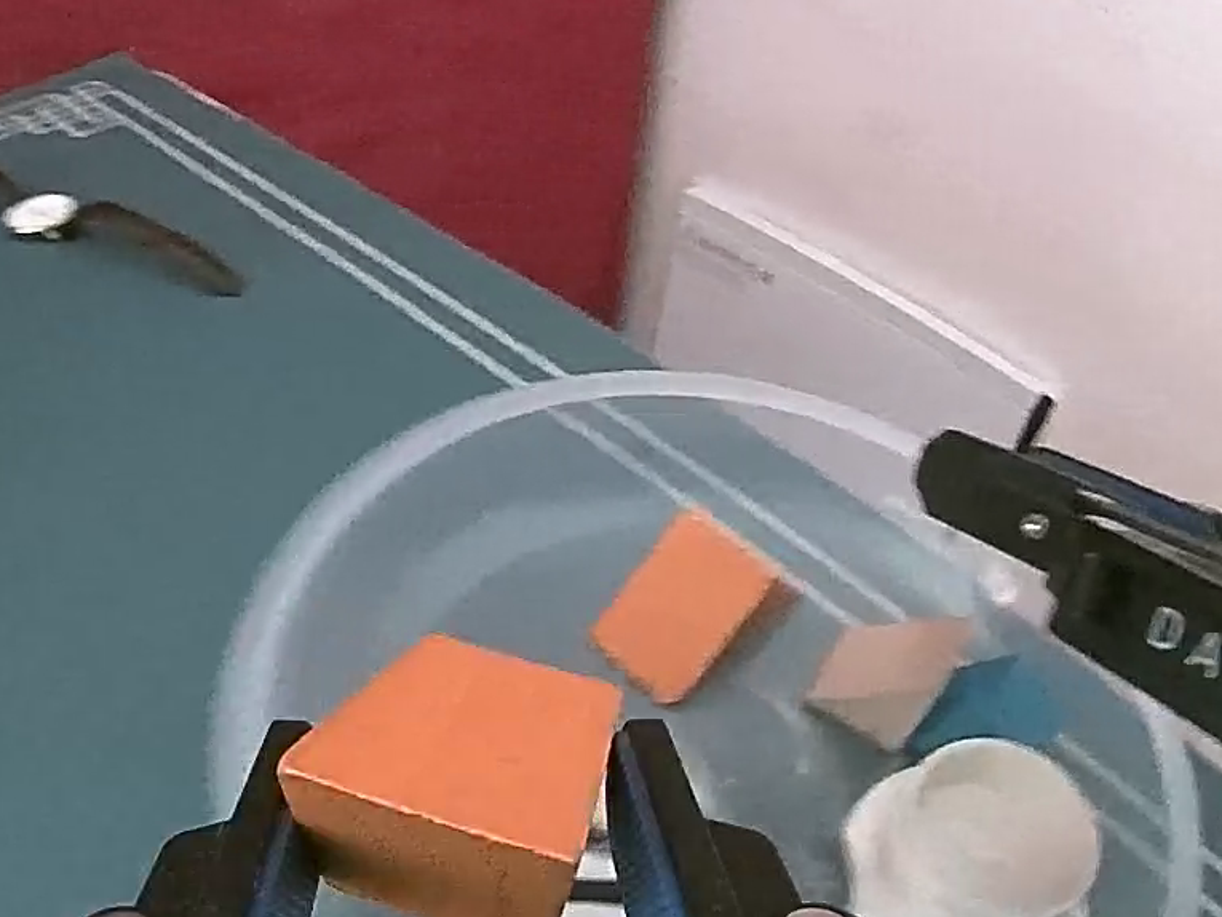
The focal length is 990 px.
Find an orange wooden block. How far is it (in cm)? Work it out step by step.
Position in the image: (454, 805)
Edge pixels: (297, 742), (595, 824)
Apparent span = sqrt((595 - 297)**2 + (824 - 742)**2) = 309 px
Real span ~ 3.2 cm
Distance from the camera = focal length * real span / apparent span = 990 * 3.2 / 309 = 10.3 cm
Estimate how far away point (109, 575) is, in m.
0.251
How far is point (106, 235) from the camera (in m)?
0.373
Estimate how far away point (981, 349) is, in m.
0.754
